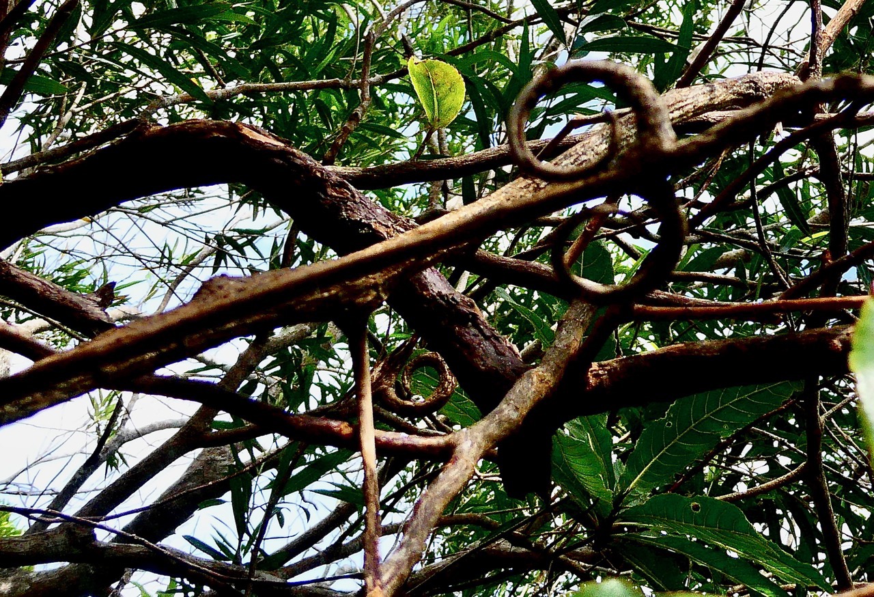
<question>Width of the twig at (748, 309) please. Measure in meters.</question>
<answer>Somewhere near 0.007 metres.</answer>
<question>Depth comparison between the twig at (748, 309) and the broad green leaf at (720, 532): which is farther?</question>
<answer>Farther: the broad green leaf</answer>
